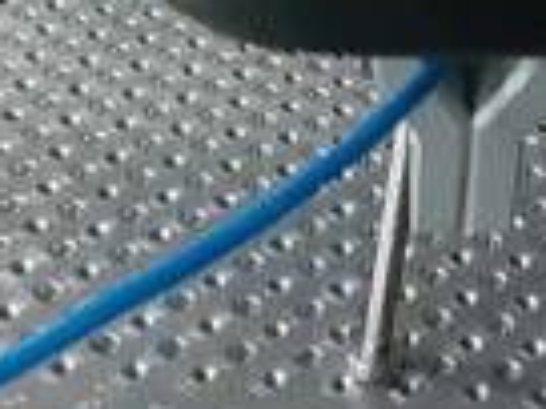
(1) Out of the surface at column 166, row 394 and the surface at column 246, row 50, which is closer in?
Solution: The surface at column 166, row 394.
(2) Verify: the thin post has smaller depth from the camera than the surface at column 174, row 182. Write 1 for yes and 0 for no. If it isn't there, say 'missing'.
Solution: 1
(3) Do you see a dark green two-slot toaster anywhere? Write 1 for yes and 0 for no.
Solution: 0
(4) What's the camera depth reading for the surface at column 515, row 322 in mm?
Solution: Close to 379 mm.
